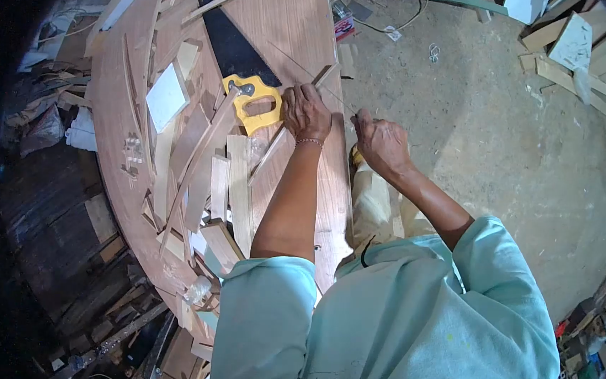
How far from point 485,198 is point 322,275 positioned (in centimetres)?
113.9

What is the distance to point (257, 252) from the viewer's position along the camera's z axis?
0.223 metres

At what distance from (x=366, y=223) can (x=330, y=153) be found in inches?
11.44

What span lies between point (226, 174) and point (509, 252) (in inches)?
20.98

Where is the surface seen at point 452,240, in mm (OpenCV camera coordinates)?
(223, 76, 268)

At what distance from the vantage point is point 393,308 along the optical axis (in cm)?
19.5

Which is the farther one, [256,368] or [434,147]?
[434,147]

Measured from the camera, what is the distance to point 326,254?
507mm

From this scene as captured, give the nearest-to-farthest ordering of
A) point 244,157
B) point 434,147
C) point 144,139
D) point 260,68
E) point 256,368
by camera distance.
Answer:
point 256,368, point 260,68, point 244,157, point 144,139, point 434,147

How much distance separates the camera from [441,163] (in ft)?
3.326

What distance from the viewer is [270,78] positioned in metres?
0.386

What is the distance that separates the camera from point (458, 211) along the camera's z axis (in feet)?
0.858

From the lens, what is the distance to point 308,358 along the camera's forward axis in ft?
0.519

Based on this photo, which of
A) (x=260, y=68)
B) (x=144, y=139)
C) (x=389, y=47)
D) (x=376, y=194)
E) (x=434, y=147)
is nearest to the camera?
(x=260, y=68)

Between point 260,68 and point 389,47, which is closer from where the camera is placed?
point 260,68

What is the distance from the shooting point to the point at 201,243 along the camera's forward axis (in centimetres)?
62.4

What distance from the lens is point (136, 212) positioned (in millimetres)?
753

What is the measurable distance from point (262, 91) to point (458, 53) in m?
1.027

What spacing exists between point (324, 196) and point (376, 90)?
80.0cm

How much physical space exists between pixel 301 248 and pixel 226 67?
15.53 inches

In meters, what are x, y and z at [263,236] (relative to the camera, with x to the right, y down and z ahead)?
(-0.044, 0.051, 0.233)

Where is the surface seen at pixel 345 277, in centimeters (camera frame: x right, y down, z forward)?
(5.7, 12.1, 27.9)

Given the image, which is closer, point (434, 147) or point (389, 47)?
point (389, 47)
